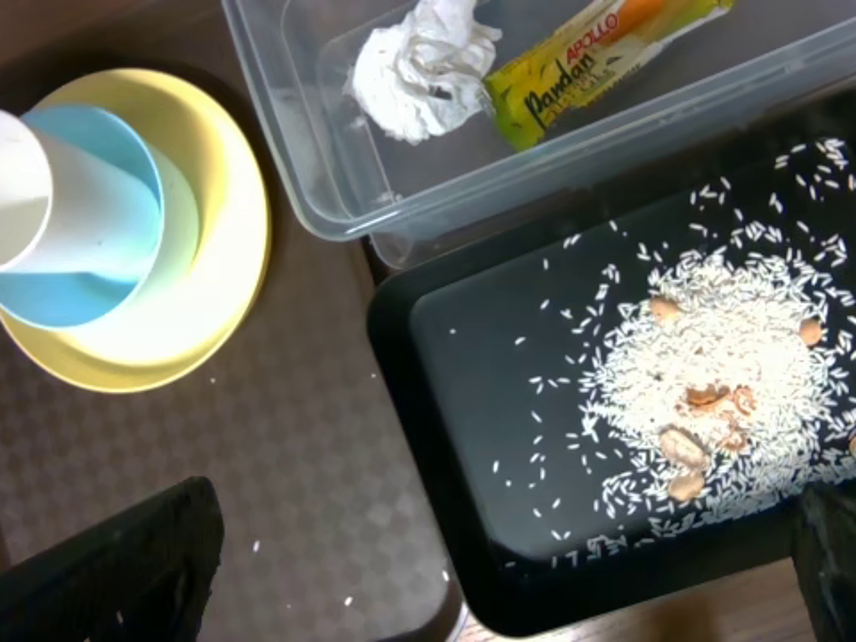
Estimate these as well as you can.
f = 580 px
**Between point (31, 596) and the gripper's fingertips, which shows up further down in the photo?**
Point (31, 596)

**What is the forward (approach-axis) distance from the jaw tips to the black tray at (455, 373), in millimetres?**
205mm

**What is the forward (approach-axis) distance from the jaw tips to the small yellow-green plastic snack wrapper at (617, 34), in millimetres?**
251mm

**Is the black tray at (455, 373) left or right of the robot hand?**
Left

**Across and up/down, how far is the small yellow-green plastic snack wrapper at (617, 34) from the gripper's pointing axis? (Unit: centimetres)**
Right 5.8cm and up 8.1cm

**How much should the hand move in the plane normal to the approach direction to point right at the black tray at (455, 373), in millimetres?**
Left 25mm and down 89mm

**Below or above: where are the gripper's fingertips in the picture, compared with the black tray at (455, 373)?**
Below

